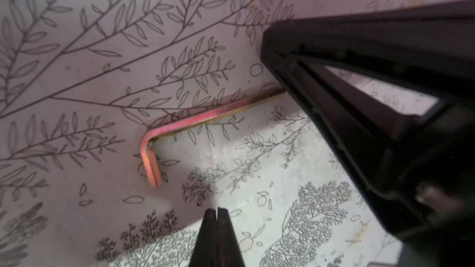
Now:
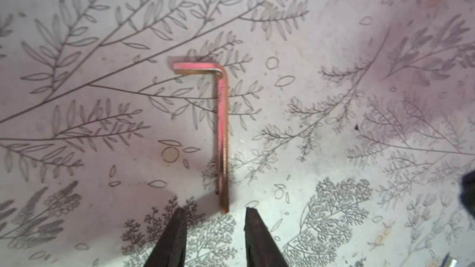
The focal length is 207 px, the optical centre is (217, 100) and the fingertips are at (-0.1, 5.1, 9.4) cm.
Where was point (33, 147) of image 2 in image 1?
out of view
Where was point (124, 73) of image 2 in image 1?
[92, 84]
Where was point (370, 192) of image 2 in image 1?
[350, 194]
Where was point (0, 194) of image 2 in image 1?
out of view
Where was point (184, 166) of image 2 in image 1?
[163, 179]
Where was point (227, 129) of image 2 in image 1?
[208, 140]
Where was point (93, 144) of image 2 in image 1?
[59, 162]
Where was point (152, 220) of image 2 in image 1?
[129, 236]
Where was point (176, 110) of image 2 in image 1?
[153, 122]
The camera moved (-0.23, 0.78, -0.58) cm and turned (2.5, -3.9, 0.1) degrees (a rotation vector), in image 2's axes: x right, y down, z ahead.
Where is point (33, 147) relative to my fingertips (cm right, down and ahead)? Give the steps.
Match in image 1: out of view, so can't triangulate
Estimated depth ≈ 7.8 cm
Right of the camera ≈ -7.0 cm
Down from the camera ≈ 1.6 cm
From the fingertips = (right, down, depth) - fingertips = (-7.0, 1.6, 7.8) - (-0.1, 5.1, 9.4) = (-6.9, -3.5, -1.6) cm
Between the fingers? no
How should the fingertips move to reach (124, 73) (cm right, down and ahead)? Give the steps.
Match in image 1: (92, 84)
Lens distortion: small, but non-square pixels can throw off triangulation
Estimated depth ≈ 8.3 cm
Right of the camera = (x - centre x) * depth / focal length = (124 - 217) * 8.3 / 207 = -3.7 cm
Down from the camera = (y - centre y) * depth / focal length = (73 - 100) * 8.3 / 207 = -1.1 cm
From the fingertips = (right, down, depth) - fingertips = (-3.7, -1.1, 8.3) - (-0.1, 5.1, 9.4) = (-3.6, -6.2, -1.1) cm
Between the fingers? no
